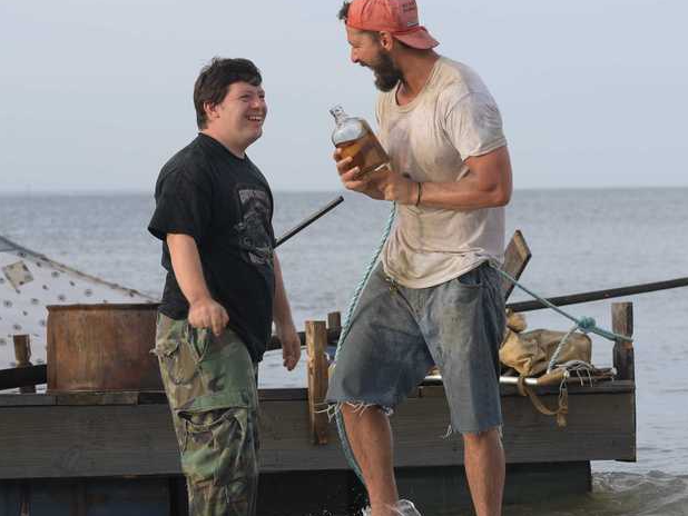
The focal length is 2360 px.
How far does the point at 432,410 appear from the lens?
12.2 metres

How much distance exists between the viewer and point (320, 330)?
12032 mm

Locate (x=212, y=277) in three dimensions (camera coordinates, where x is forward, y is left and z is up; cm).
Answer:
(822, 46, -7)

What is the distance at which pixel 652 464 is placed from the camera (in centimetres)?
1779

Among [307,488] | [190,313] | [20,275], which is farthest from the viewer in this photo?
[20,275]

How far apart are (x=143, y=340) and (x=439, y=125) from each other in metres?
3.04

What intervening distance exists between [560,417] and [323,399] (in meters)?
1.29

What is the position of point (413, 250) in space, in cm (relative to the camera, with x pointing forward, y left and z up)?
(911, -27, 3)

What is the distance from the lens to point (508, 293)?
12314mm

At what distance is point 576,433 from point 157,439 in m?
2.30

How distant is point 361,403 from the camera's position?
30.1 feet

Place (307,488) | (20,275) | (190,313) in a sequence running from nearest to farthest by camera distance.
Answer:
(190,313) → (307,488) → (20,275)

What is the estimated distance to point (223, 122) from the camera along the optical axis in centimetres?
841

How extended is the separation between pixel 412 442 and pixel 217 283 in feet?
13.6

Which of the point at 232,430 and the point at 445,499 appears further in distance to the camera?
the point at 445,499

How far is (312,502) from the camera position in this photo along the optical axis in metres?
12.6

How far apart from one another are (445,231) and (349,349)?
66 centimetres

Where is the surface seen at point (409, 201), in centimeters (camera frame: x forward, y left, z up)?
(887, -24, 21)

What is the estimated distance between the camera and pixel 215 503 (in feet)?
26.6

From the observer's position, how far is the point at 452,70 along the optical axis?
29.1 feet

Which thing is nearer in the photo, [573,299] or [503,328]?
[503,328]

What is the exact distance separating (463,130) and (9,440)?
3706 millimetres

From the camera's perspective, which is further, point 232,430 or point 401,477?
point 401,477
